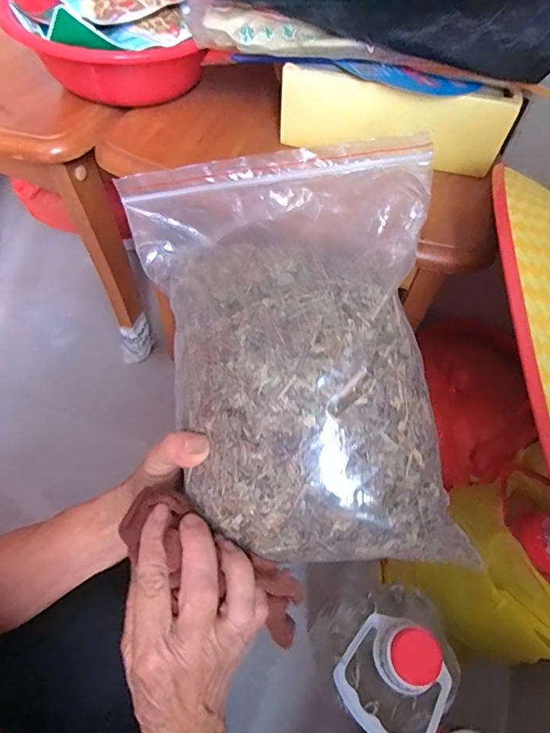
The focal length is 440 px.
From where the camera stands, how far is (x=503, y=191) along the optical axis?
0.354 metres

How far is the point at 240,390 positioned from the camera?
280 millimetres

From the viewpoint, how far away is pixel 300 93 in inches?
16.43

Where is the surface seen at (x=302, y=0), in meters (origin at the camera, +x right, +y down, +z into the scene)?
(0.024, -0.316, 0.378)

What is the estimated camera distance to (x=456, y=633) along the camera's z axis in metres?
0.473

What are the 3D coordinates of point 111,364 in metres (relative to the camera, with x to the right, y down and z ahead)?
(-0.293, -0.004, 0.807)

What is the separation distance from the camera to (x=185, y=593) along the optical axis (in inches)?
9.92

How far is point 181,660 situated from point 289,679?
43.3 centimetres

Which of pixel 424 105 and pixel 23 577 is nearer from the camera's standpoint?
pixel 23 577

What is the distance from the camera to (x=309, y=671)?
1.960ft

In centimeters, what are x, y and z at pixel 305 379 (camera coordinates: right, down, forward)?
(1.9, 0.8, 26.7)

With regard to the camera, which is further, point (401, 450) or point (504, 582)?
point (504, 582)

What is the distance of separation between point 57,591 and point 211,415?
191 millimetres

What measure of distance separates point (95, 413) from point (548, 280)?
70.8 centimetres

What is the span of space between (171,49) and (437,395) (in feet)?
1.741

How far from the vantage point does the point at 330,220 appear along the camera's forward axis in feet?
1.101

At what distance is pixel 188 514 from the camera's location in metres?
0.286

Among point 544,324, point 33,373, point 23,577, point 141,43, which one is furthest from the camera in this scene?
point 33,373

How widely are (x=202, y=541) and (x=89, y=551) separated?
0.419 feet

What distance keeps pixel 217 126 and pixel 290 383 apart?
14.18 inches

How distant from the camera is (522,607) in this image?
0.393m

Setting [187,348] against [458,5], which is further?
[458,5]

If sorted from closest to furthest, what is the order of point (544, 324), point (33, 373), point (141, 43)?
1. point (544, 324)
2. point (141, 43)
3. point (33, 373)
